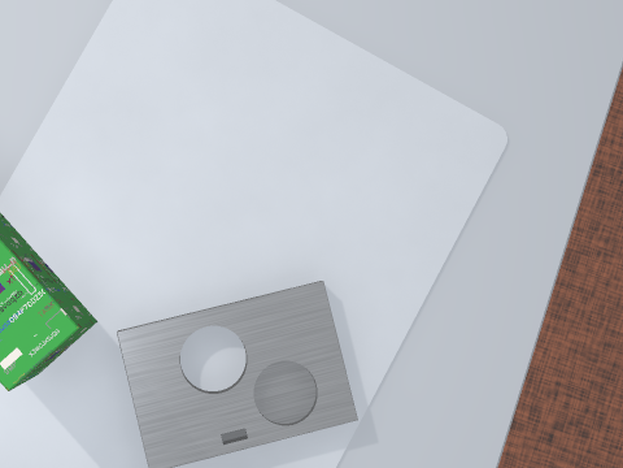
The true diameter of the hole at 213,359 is 1.6 inches.
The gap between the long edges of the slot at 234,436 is 0.3 inches.
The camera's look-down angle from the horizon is 81 deg.
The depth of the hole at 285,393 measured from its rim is 0.3 inches.
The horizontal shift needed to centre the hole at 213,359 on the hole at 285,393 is 1.9 inches.
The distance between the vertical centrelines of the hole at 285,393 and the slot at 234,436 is 1.6 inches.
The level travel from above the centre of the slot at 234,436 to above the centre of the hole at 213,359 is 1.9 inches.
